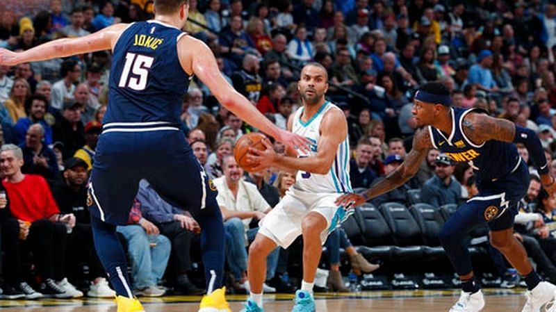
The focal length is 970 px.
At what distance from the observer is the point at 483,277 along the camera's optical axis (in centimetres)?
1408

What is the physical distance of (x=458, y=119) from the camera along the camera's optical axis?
27.3 ft

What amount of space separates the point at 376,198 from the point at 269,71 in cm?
352

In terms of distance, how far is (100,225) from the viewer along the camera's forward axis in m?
6.40

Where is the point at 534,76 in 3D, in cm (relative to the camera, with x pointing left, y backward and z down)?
(-590, -2233, -184)

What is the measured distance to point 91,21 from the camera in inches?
609

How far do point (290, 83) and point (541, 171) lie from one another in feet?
28.8

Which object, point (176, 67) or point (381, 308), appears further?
point (381, 308)

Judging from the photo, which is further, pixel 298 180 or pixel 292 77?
pixel 292 77

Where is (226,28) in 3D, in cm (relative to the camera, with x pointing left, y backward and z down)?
(92, -1753, -231)

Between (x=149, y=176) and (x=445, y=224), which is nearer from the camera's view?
(x=149, y=176)

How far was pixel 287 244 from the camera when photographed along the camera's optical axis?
8180mm

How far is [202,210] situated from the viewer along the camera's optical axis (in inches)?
248

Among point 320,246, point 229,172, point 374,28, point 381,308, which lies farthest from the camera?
point 374,28

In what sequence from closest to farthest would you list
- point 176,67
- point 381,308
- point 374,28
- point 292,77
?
point 176,67
point 381,308
point 292,77
point 374,28

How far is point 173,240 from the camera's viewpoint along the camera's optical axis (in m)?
11.4

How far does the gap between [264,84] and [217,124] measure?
2452 mm

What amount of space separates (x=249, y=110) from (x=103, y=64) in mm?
9124

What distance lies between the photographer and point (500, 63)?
21.2 metres

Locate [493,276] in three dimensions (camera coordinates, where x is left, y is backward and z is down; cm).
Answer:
(-313, -1412, 176)

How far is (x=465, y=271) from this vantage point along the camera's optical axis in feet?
27.8

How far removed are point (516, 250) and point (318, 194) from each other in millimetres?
2011

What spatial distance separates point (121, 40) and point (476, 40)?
16.6 metres
